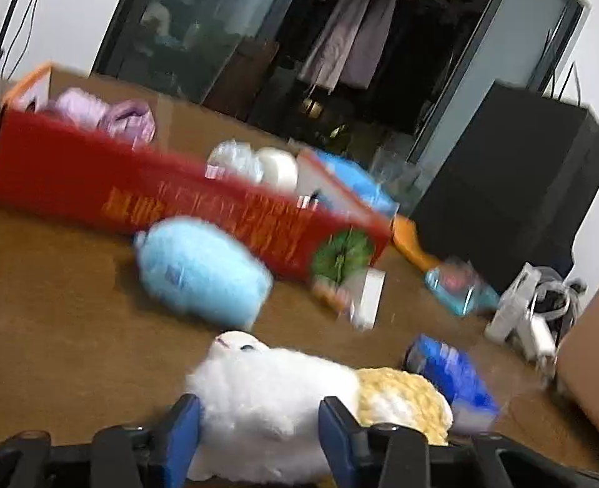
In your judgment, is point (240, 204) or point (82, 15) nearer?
point (240, 204)

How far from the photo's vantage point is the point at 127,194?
0.994ft

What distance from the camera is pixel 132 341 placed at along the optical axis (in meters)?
0.226

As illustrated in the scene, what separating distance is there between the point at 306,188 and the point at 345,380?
404mm

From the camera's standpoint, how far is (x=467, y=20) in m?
3.038

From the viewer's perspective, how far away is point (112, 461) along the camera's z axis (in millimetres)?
79

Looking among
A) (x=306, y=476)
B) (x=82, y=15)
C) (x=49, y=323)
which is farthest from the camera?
(x=82, y=15)

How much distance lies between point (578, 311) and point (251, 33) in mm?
1843

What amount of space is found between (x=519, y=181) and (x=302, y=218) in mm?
421

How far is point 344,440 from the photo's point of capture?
4.06 inches

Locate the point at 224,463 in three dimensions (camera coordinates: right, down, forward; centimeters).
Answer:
(-2.4, 7.1, 13.9)

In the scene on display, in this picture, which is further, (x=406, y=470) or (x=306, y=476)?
(x=306, y=476)

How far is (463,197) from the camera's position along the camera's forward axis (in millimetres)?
724

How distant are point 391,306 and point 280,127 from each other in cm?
345.7

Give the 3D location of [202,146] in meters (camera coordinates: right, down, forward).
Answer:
(-0.112, -0.115, 0.533)

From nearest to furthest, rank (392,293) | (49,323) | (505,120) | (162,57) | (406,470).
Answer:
(406,470)
(49,323)
(392,293)
(505,120)
(162,57)

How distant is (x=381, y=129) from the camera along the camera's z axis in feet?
12.216

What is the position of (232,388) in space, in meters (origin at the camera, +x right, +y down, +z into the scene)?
(-0.022, 0.047, 0.146)

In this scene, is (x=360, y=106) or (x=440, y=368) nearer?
(x=440, y=368)

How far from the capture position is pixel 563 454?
34.8 centimetres

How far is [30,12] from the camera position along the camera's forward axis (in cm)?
143.7

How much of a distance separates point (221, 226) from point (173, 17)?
1.838 metres

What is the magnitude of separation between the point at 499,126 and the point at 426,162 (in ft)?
6.288
